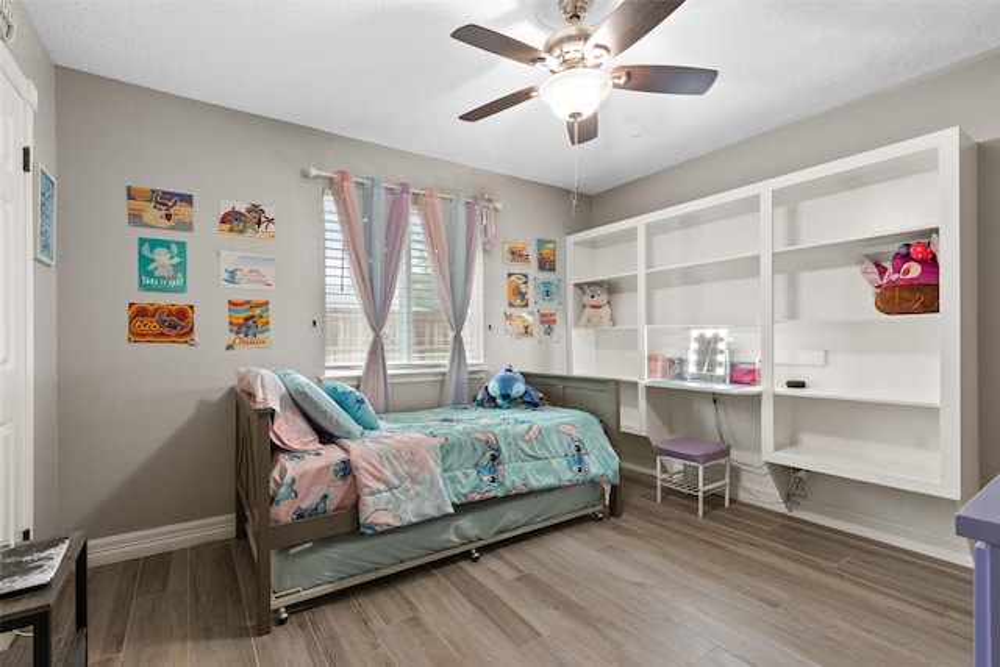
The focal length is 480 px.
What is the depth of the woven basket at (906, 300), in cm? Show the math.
Edges: (873, 301), (939, 298)
Actual size ≈ 33.1 cm
Size in pixels = sqrt((939 - 873)^2 + (301 - 298)^2) = 66 px
Distance = focal length * actual size / size in pixels = 480 * 33.1 / 66 = 240.7 cm
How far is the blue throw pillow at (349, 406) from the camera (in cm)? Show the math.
Edges: (326, 380), (377, 430)
Actual size ≈ 36.3 cm
Size in pixels = sqrt((377 - 326)^2 + (430 - 380)^2) = 71 px
Distance = focal length * actual size / size in pixels = 480 * 36.3 / 71 = 245.4 cm
